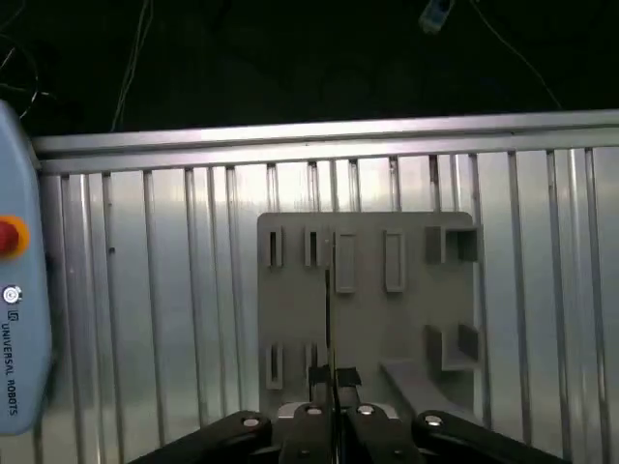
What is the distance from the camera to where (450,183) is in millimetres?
376

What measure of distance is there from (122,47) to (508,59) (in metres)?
1.227

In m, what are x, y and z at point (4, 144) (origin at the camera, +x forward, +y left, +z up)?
(0.325, 0.262, 0.079)

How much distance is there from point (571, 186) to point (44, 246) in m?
0.502

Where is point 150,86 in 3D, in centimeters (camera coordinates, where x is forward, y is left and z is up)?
(118.9, 49.8, 47.1)

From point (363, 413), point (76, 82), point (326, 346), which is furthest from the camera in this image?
point (76, 82)

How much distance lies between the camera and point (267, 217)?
1.188 feet

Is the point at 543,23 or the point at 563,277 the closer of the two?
the point at 563,277

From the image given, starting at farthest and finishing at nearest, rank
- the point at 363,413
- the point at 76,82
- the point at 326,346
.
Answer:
the point at 76,82 > the point at 326,346 > the point at 363,413

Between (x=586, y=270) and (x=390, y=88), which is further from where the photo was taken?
(x=390, y=88)

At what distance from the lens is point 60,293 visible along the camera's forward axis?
0.364 metres

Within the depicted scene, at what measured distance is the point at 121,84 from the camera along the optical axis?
1190mm

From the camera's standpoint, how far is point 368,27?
1.193 m

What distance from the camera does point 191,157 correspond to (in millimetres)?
369

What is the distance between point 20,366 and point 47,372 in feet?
0.068

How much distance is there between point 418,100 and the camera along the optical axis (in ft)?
3.927

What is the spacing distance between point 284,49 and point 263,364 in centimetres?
108.7

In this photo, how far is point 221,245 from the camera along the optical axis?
1.215 feet

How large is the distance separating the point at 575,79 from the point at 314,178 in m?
1.282

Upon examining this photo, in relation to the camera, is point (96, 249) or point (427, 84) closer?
point (96, 249)

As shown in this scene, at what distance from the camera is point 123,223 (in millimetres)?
368

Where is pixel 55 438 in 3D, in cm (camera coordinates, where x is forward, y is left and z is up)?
(36.3, 24.4, -19.4)

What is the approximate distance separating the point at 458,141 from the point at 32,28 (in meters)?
1.423
